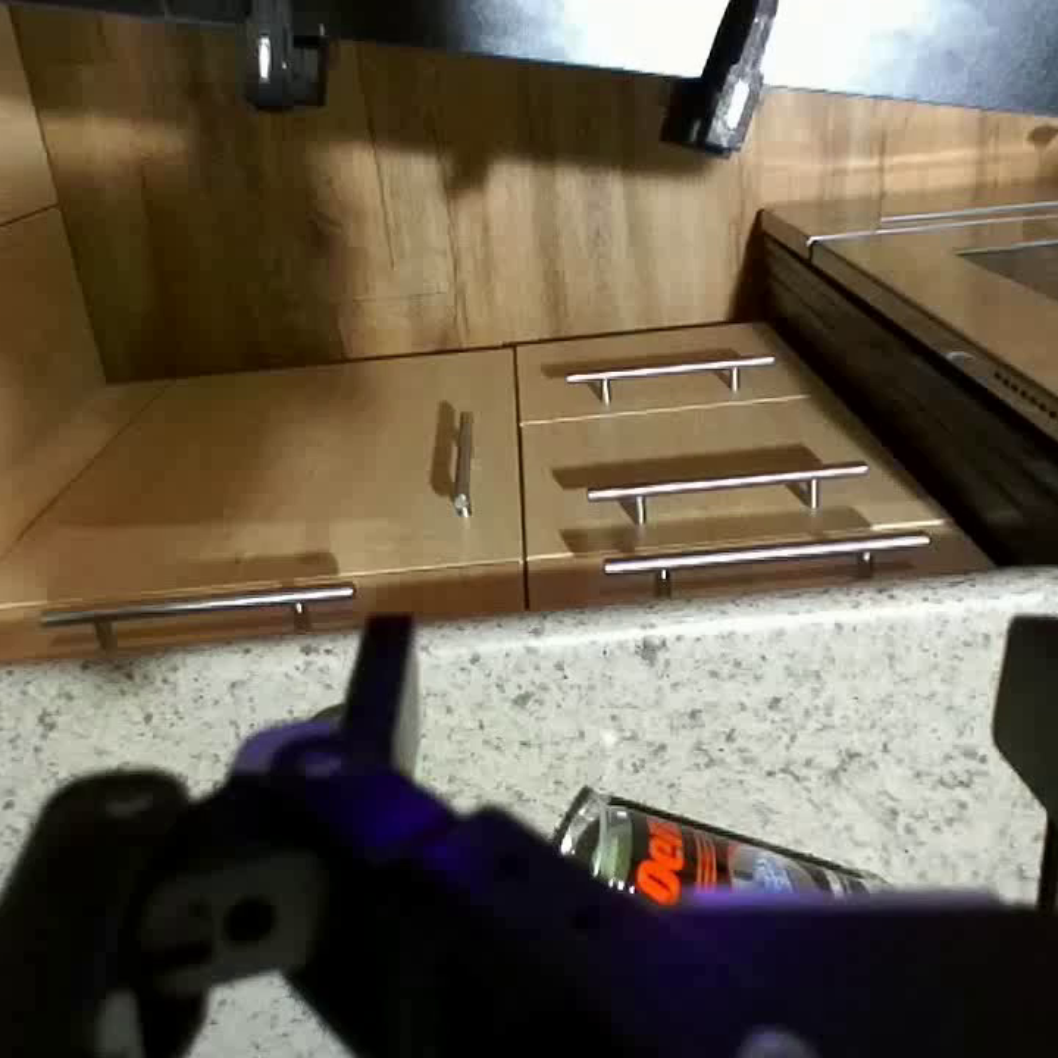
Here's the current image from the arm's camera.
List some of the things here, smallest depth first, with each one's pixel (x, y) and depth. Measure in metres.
- wooden cabinet: [778, 492], 0.800 m
- wooden cabinet: [685, 368], 1.164 m

